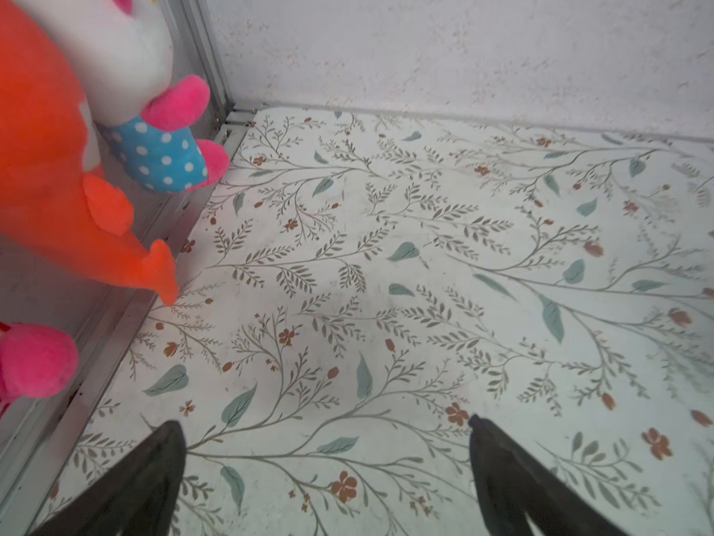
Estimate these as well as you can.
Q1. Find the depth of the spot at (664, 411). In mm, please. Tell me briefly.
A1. Estimated at 219 mm.

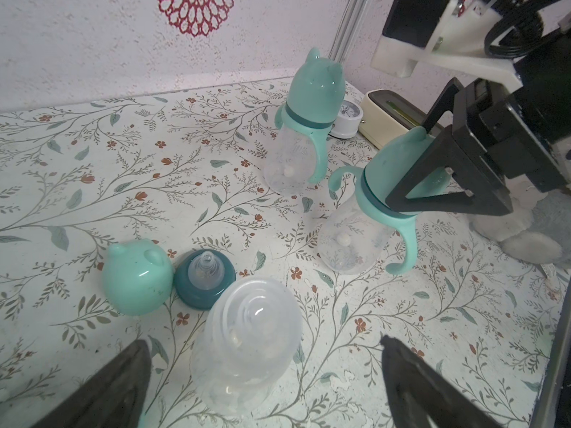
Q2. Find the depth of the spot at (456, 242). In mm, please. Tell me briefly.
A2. Estimated at 444 mm.

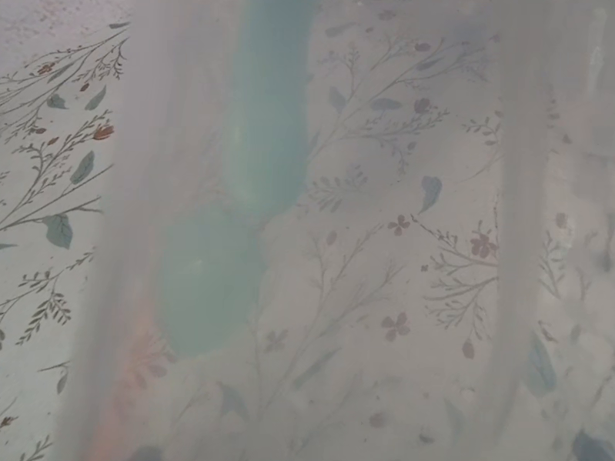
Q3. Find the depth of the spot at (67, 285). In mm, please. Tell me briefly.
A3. Estimated at 320 mm.

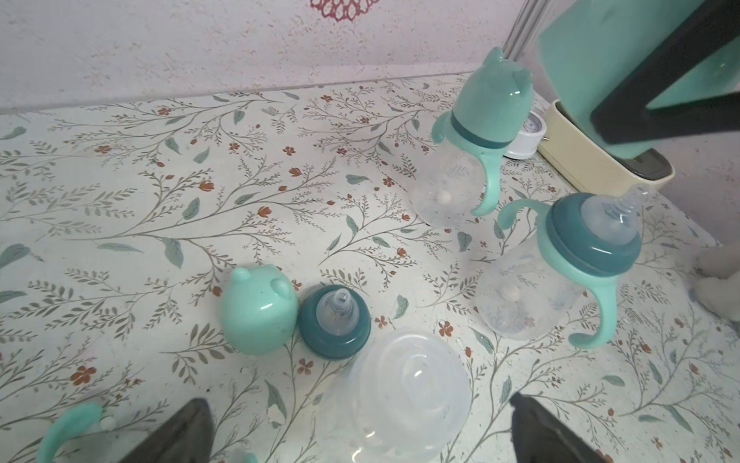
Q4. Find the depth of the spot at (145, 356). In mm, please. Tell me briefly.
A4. Estimated at 251 mm.

